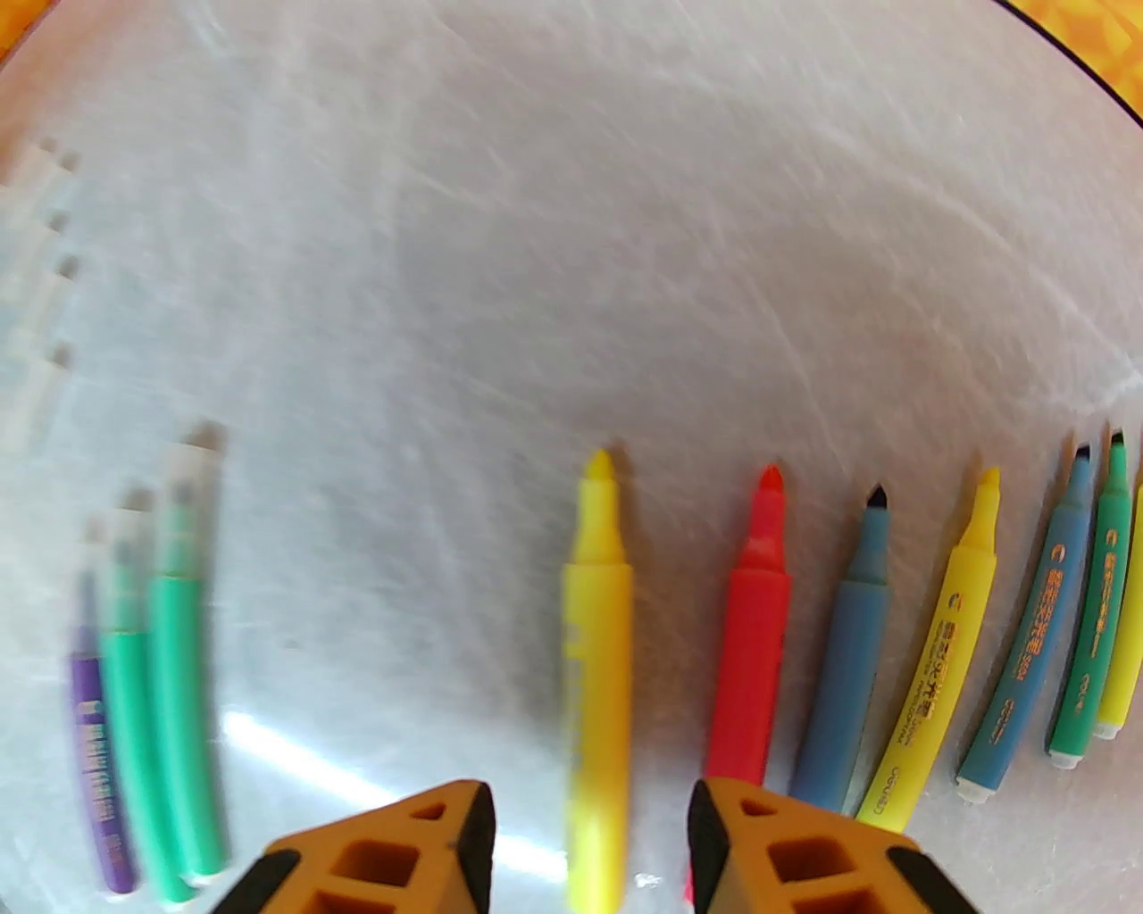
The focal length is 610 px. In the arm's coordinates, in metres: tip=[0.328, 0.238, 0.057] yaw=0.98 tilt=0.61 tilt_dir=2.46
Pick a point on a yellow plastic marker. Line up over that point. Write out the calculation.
Yellow plastic marker: at (906, 763)
Spot straight below the gripper: (574, 728)
Gap right in the image ≈ 0.089 m
Gap up in the image ≈ -0.020 m
Image right, in the arm's axes = (cos(yaw), sin(yaw)) = (cos(0.98), sin(0.98)) = (0.557, 0.830)
Image up, in the arm's axes = (-sin(yaw), cos(yaw)) = (-0.830, 0.557)
Move = gap right × image right + gap up × image up = 0.089 × (0.557, 0.830) + (-0.020) × (-0.830, 0.557) = (0.066, 0.063) m
Goal = tip + move = (0.328, 0.238) + (0.066, 0.063) = (0.394, 0.301) m
Distance to move = √(0.066² + 0.063²) = 0.091 m
Lined up to begin with (within 0.02 m)? 0.091 ≥ 0.02, so no
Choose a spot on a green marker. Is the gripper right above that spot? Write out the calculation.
Green marker: at (176, 592)
Spot straight below the gripper: (574, 728)
Gap right in the image ≈ -0.109 m
Gap up in the image ≈ 0.027 m
Image right, in the arm's axes = (cos(yaw), sin(yaw)) = (cos(0.98), sin(0.98)) = (0.557, 0.830)
Image up, in the arm's axes = (-sin(yaw), cos(yaw)) = (-0.830, 0.557)
Move = gap right × image right + gap up × image up = -0.109 × (0.557, 0.830) + 0.027 × (-0.830, 0.557) = (-0.083, -0.075) m
Goal = tip + move = (0.328, 0.238) + (-0.083, -0.075) = (0.245, 0.163) m
Distance to move = √((-0.083)² + (-0.075)²) = 0.112 m
Lined up (within 0.02 m)? 0.112 ≥ 0.02, so no
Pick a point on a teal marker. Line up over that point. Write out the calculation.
Teal marker: at (1054, 594)
Spot straight below the gripper: (574, 728)
Gap right in the image ≈ 0.150 m
Gap up in the image ≈ 0.021 m
Image right, in the arm's axes = (cos(yaw), sin(yaw)) = (cos(0.98), sin(0.98)) = (0.557, 0.830)
Image up, in the arm's axes = (-sin(yaw), cos(yaw)) = (-0.830, 0.557)
Move = gap right × image right + gap up × image up = 0.150 × (0.557, 0.830) + 0.021 × (-0.830, 0.557) = (0.066, 0.136) m
Goal = tip + move = (0.328, 0.238) + (0.066, 0.136) = (0.394, 0.374) m
Distance to move = √(0.066² + 0.136²) = 0.151 m
Lined up to begin with (within 0.02 m)? 0.151 ≥ 0.02, so no
